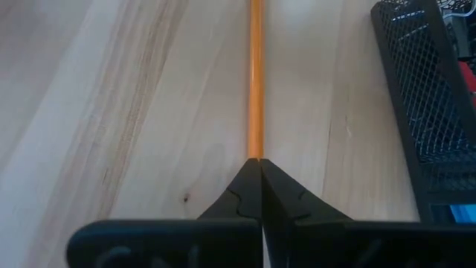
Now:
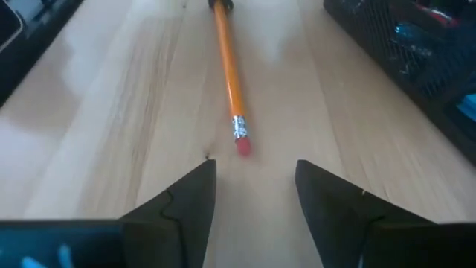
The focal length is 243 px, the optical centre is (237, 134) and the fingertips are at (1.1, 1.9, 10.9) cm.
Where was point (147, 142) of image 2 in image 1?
[123, 165]
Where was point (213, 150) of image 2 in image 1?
[193, 190]
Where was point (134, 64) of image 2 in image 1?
[123, 40]
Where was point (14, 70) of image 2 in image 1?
out of view
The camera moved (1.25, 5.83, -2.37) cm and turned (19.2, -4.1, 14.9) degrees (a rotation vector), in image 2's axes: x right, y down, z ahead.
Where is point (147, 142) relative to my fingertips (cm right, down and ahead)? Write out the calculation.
In image 1: (123, 165)
Lens distortion: small
Without the rotation = (123, 165) rotated by (-19.2, 4.1, -14.9) degrees = (155, 282)
Disparity in y = 282 - 142 = 140 px
Pixels from centre = 282 - 134 = 148 px
Depth = (focal length · move down - pixels from centre · move ahead) / disparity = (243 · 5.83 - 148 · (-2.37)) / 140 = (1416.69 - (-350.76)) / 140 = 1767.45 / 140 = 12.6 cm
Right of the camera = (x - centre x) · depth / focal length = (147 - 237) · 12.6 / 243 = -4.7 cm
Down from the camera = (y - centre y) · depth / focal length = (142 - 134) · 12.6 / 243 = 0.4 cm
From the fingertips = (right, down, depth) - fingertips = (-4.7, 0.4, 12.6) - (1.1, 1.9, 10.9) = (-5.8, -1.5, 1.7) cm
Between the fingers? no
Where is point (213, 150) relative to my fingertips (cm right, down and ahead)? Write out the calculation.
In image 1: (193, 190)
Lens distortion: small
Without the rotation = (193, 190) rotated by (-19.2, 4.1, -14.9) degrees = (235, 294)
Disparity in y = 294 - 150 = 144 px
Pixels from centre = 294 - 134 = 160 px
Depth = (focal length · move down - pixels from centre · move ahead) / disparity = (243 · 5.83 - 160 · (-2.37)) / 144 = (1416.69 - (-379.2)) / 144 = 1795.89 / 144 = 12.5 cm
Right of the camera = (x - centre x) · depth / focal length = (213 - 237) · 12.5 / 243 = -1.2 cm
Down from the camera = (y - centre y) · depth / focal length = (150 - 134) · 12.5 / 243 = 0.8 cm
From the fingertips = (right, down, depth) - fingertips = (-1.2, 0.8, 12.5) - (1.1, 1.9, 10.9) = (-2.3, -1.1, 1.6) cm
Between the fingers? no
